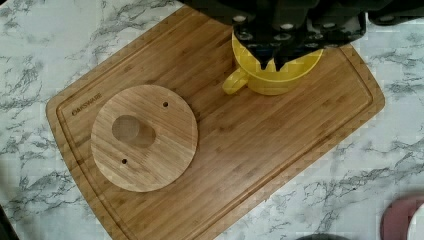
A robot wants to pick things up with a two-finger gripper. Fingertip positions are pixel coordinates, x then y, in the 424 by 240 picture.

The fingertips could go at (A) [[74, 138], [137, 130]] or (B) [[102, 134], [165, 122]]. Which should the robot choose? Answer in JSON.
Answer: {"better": "B", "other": "finger_hits_object"}

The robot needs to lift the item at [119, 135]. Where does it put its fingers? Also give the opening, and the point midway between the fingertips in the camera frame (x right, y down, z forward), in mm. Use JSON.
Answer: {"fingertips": [[126, 152], [144, 112]], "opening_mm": 53, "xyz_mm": [-98, 18, 372]}

